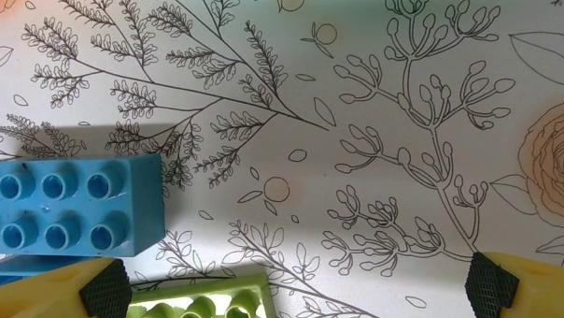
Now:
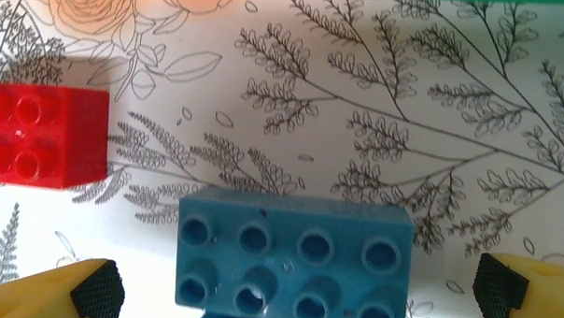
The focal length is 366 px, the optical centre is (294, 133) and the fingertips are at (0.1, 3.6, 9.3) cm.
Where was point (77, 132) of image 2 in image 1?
out of view
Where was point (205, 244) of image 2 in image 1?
out of view
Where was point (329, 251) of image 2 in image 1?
[62, 188]
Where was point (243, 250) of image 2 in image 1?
[4, 197]
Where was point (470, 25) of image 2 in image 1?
[190, 0]
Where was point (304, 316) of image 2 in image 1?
[55, 243]
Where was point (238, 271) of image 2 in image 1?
[9, 215]
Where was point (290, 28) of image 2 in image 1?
[61, 19]
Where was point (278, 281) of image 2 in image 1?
[41, 220]
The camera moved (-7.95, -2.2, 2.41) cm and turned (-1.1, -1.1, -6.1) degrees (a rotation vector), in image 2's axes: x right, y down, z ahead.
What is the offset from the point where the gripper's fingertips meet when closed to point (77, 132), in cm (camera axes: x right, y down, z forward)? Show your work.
In image 1: out of view, so can't triangulate
Estimated depth ≈ 11.3 cm
Right of the camera = (x - centre x) × depth / focal length = (77 - 294) × 11.3 / 366 = -6.7 cm
Down from the camera = (y - centre y) × depth / focal length = (132 - 133) × 11.3 / 366 = 0.0 cm
Offset = (right, down, depth) - fingertips = (-6.7, 0.0, 11.3) - (0.1, 3.6, 9.3) = (-6.8, -3.6, 2.0) cm
Would the fingertips close on that exact spot? no
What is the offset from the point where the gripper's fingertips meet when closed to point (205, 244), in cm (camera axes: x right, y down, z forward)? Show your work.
In image 1: out of view, so can't triangulate
Estimated depth ≈ 9.7 cm
Right of the camera = (x - centre x) × depth / focal length = (205 - 294) × 9.7 / 366 = -2.4 cm
Down from the camera = (y - centre y) × depth / focal length = (244 - 133) × 9.7 / 366 = 2.9 cm
Offset = (right, down, depth) - fingertips = (-2.4, 2.9, 9.7) - (0.1, 3.6, 9.3) = (-2.5, -0.7, 0.4) cm
Would the fingertips close on that exact spot? maybe
